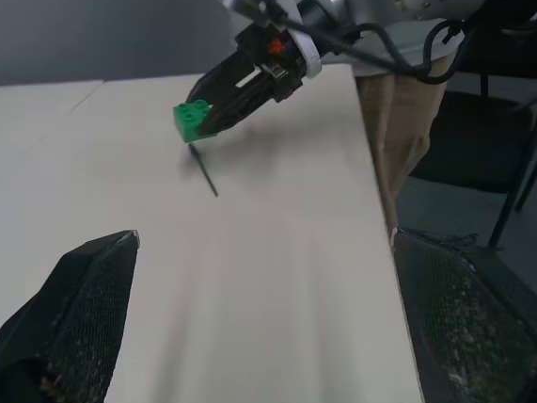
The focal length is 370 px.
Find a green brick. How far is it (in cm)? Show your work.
Location: (189, 114)
Edges: (189, 103), (198, 139)
Size in pixels = √((198 - 189)² + (139 - 103)²) = 37 px
Real size ≈ 3.4 cm
Distance from the camera = focal length × real size / size in pixels = 370 × 3.4 / 37 = 34.0 cm
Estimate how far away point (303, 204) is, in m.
0.296
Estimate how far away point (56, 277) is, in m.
0.072
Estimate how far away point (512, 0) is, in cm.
26.6
